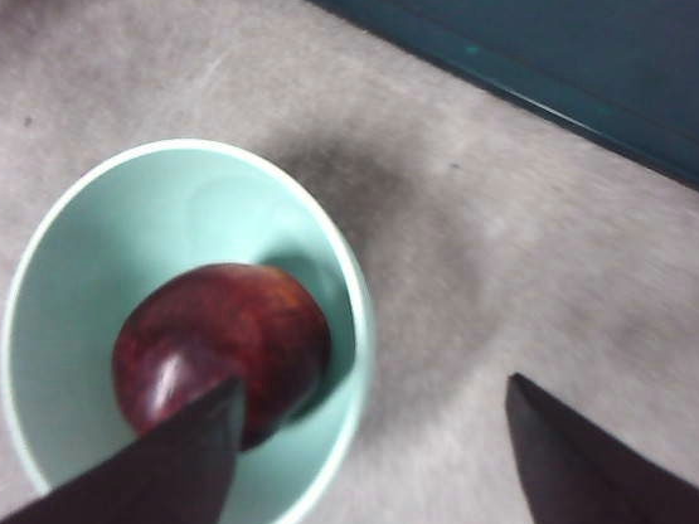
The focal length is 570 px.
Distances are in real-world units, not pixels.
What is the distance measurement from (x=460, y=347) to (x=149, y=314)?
9.9 cm

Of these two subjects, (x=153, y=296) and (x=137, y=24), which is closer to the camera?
(x=153, y=296)

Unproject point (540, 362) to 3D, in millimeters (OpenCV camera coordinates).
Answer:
(62, 33, 182)

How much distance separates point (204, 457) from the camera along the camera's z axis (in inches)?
4.01

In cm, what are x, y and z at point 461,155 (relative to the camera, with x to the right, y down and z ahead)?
(3.9, -3.7, 19.7)

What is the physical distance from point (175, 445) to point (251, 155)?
10.4 centimetres

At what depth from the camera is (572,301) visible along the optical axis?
0.18 meters

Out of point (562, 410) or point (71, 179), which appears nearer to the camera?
point (562, 410)

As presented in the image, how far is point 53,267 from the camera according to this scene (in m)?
0.21

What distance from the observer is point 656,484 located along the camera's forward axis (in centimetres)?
7.7

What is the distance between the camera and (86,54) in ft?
0.84

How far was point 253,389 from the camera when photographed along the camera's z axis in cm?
16.2

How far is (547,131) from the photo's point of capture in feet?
0.62

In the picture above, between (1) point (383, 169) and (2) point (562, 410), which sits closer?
(2) point (562, 410)

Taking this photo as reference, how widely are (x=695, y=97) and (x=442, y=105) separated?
0.260 feet

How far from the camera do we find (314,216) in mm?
168

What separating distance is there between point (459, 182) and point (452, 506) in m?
0.11
